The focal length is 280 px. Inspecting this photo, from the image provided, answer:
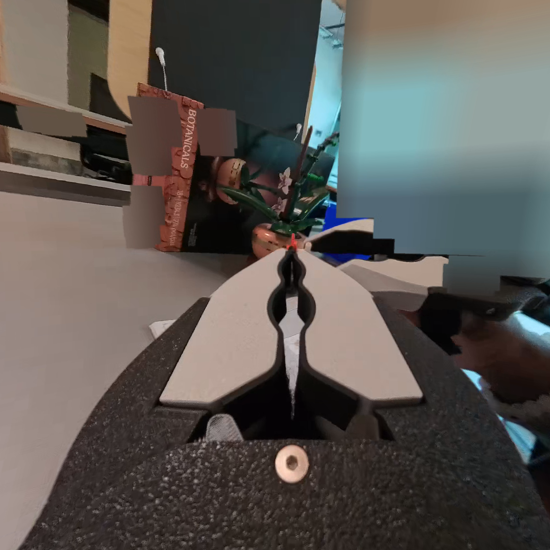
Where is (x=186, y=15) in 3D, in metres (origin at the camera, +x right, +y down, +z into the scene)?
(-0.124, -0.370, 0.400)

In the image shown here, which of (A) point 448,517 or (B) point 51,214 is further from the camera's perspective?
(B) point 51,214

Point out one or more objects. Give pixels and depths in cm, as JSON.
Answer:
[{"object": "grey table", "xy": [52, 281], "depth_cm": 26.2}]

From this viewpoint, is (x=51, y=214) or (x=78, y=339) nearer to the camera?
(x=78, y=339)

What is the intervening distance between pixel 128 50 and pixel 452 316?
49.2cm

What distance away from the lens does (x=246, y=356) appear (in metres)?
0.076

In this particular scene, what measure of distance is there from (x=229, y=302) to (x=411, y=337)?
5.8 centimetres

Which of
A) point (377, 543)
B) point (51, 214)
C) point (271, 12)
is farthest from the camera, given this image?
point (271, 12)

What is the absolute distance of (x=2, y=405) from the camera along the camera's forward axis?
156mm

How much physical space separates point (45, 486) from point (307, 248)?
0.165 metres

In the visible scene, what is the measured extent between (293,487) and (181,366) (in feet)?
0.133

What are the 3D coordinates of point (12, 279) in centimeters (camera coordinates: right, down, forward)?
(-22.2, 0.4, 25.1)

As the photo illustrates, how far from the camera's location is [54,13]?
4.165 m

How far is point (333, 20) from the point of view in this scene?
4.466 metres

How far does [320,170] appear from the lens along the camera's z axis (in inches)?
18.05

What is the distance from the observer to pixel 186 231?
1.281 ft

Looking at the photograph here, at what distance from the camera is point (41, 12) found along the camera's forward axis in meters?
4.087

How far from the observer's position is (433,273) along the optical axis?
14.1cm
